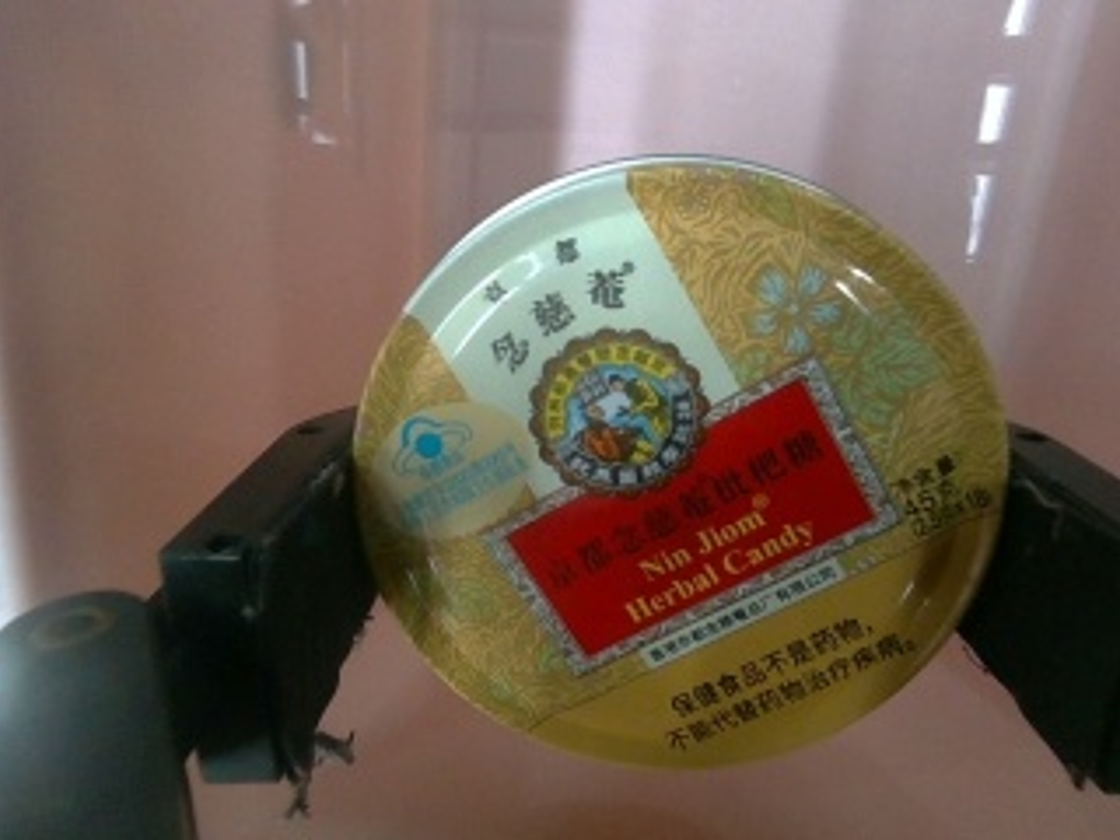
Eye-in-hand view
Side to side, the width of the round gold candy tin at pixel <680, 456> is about seven centimetres.
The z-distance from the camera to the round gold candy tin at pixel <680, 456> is eight centimetres.
